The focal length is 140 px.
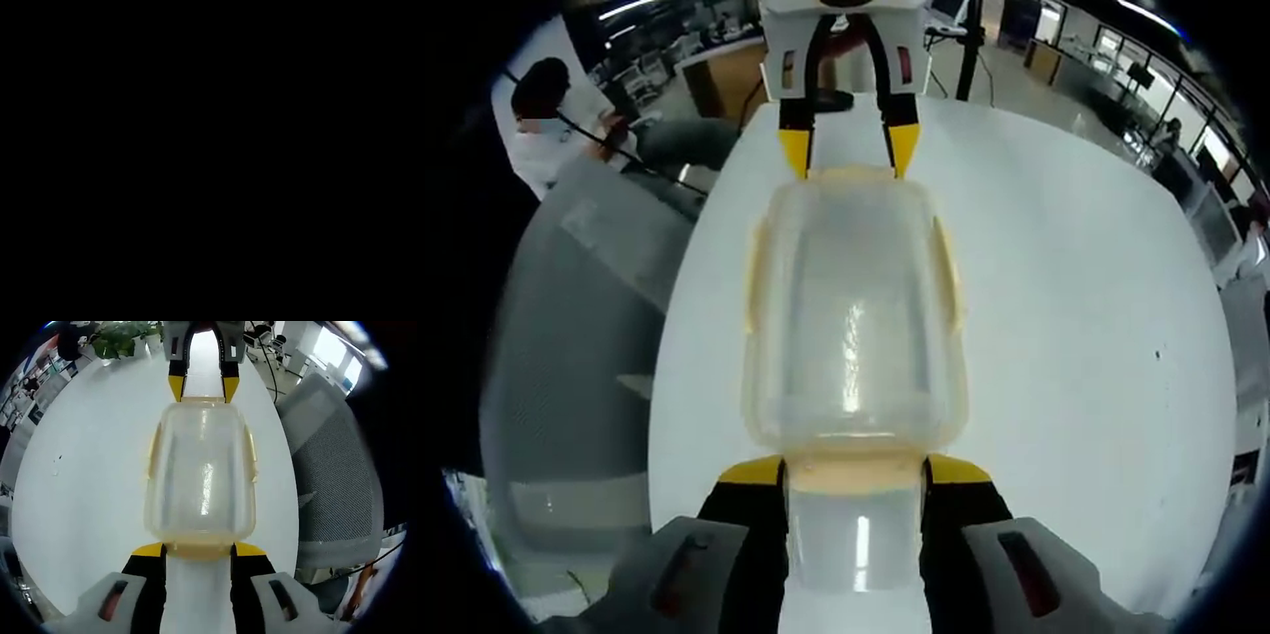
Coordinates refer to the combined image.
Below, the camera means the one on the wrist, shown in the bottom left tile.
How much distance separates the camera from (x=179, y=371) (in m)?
0.134

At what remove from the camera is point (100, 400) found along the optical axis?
29.7 cm

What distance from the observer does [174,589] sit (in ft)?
0.529

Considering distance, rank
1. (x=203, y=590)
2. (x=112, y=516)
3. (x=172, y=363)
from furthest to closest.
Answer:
1. (x=112, y=516)
2. (x=203, y=590)
3. (x=172, y=363)

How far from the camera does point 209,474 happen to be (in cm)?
18.1

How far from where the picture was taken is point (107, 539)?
7.04 inches

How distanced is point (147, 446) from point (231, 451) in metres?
0.156

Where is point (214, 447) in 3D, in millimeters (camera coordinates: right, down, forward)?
(14, -44, 193)

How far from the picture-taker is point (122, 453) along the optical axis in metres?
0.235

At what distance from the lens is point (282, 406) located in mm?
310

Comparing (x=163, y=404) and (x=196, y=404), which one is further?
(x=163, y=404)

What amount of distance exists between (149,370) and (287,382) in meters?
2.787

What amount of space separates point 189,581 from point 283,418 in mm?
446

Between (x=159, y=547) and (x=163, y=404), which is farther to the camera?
(x=163, y=404)

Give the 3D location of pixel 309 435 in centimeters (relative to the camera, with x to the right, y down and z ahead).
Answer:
(25.9, -10.8, 25.7)

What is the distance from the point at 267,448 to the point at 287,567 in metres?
0.236

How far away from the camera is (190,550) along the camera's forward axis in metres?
0.114

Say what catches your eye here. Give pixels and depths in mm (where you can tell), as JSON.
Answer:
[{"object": "clear plastic container", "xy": [200, 477]}, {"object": "potted plant", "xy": [120, 340]}, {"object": "white table", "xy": [91, 464], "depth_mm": 223}, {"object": "grey mesh office chair", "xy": [332, 471]}]
